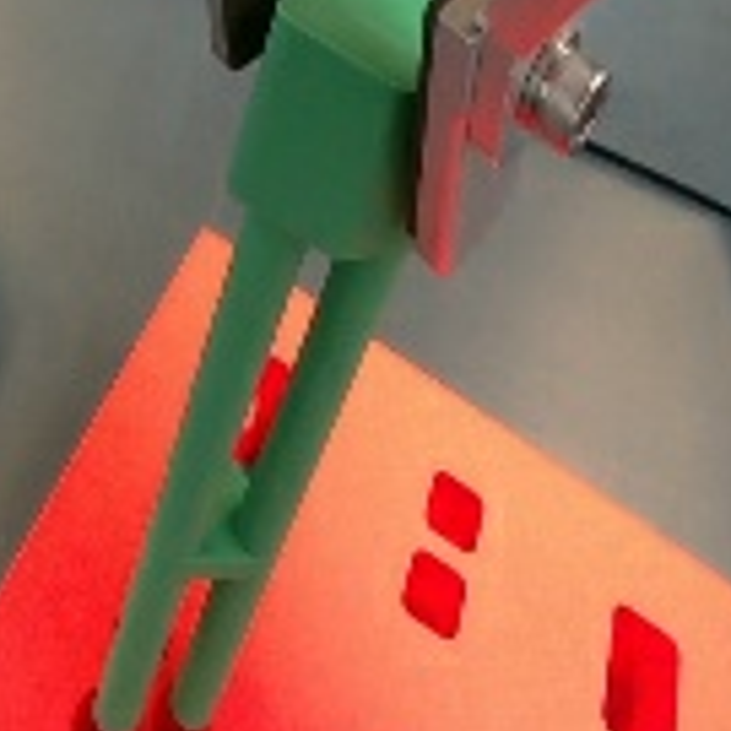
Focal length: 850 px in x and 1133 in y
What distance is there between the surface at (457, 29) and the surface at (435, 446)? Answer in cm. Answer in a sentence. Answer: They're about 19.6 centimetres apart.
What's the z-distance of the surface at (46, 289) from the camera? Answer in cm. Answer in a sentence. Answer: The depth is 32.8 centimetres.
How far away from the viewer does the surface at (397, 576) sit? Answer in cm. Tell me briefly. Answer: About 26.6 centimetres.
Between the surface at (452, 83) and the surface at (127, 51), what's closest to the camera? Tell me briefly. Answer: the surface at (452, 83)
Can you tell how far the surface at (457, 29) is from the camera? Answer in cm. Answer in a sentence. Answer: I'd say 10.3 centimetres.
